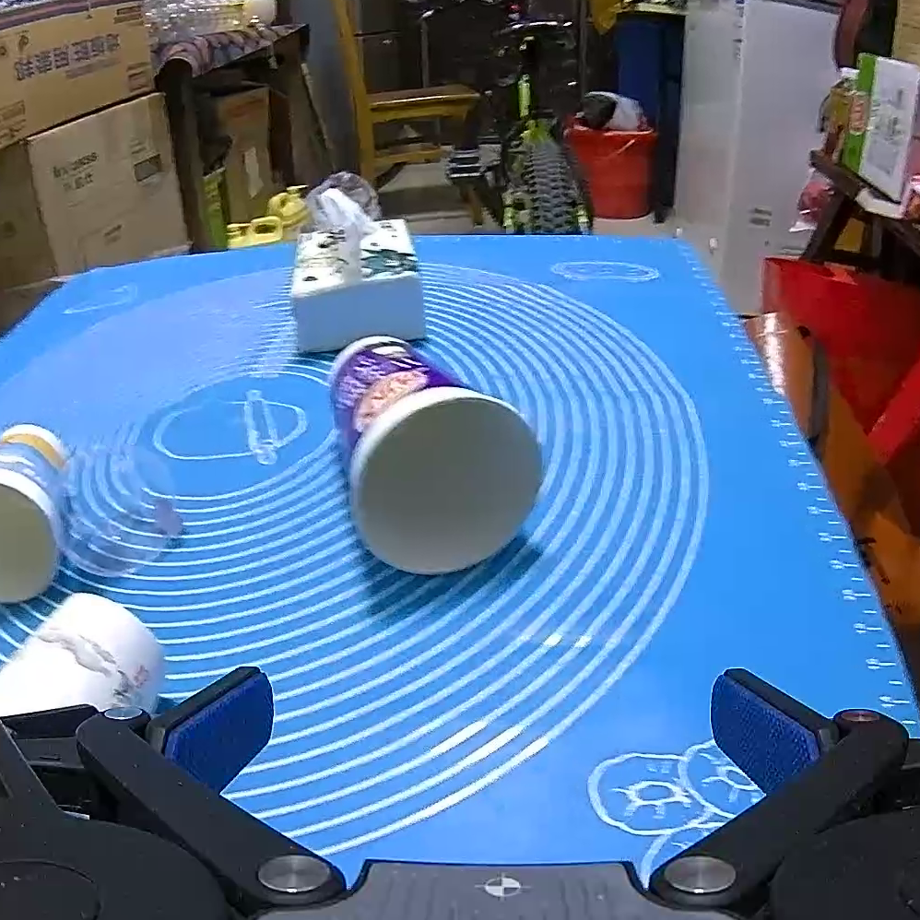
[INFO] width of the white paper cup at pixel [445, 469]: 74 mm
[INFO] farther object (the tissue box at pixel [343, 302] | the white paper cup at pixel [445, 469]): The tissue box
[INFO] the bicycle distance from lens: 776 mm
